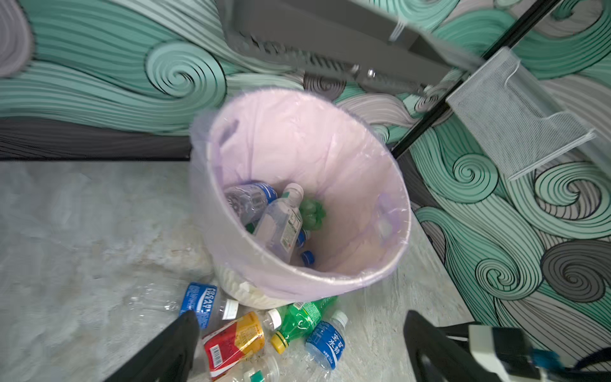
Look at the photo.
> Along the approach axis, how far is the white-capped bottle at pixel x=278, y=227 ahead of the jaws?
Approx. 9.5 inches.
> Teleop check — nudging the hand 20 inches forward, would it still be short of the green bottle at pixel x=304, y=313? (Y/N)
N
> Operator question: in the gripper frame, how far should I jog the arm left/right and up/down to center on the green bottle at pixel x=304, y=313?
The alignment correction needed for the green bottle at pixel x=304, y=313 in the gripper's own frame is 0.4 inches to the right and 10.8 inches down.
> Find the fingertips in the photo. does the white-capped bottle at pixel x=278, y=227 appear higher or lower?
The white-capped bottle at pixel x=278, y=227 is higher in the photo.
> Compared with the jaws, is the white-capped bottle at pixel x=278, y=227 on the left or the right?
Left, as far as I can tell.
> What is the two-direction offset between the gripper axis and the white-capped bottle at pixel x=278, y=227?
Shift 1.3 inches to the left and 4.6 inches down.
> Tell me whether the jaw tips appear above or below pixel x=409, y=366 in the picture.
In the picture, the jaw tips are above pixel x=409, y=366.
